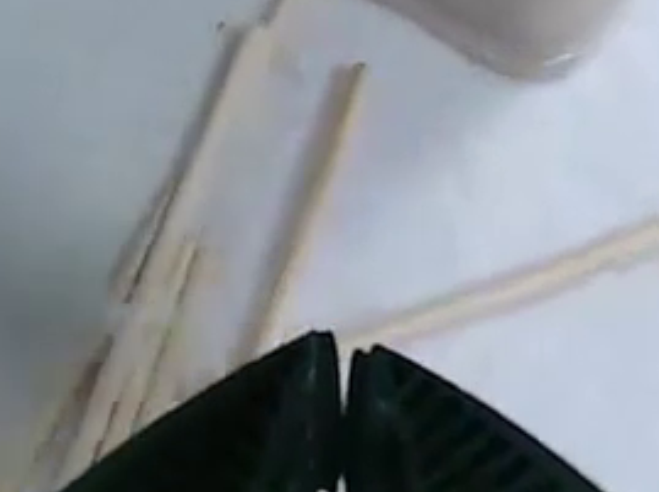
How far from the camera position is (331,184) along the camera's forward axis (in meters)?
0.258

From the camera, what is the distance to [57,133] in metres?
0.267

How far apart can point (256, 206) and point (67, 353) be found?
0.054 m

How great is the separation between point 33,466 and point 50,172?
0.068 meters

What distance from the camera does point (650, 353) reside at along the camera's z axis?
24.3 cm

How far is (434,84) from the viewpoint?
261mm

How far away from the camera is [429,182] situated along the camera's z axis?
256 millimetres

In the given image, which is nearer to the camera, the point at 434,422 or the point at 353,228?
the point at 434,422

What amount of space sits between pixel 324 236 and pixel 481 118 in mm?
46

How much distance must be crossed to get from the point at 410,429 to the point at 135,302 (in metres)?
0.147

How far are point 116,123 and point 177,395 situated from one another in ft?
0.219

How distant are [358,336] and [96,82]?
0.292ft

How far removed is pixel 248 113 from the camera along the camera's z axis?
10.40 inches

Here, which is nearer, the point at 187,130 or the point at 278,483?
the point at 278,483

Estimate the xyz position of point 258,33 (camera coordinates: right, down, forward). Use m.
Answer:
(-0.017, -0.052, 0.268)

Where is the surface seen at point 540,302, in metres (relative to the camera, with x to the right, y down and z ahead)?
(0.047, 0.013, 0.248)

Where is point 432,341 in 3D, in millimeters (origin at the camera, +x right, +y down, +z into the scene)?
(23, 21, 249)

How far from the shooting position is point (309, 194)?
0.258 m

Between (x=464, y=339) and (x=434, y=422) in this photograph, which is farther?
(x=464, y=339)

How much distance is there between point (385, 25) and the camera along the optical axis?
266mm

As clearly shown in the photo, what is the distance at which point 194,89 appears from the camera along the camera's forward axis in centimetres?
26.7
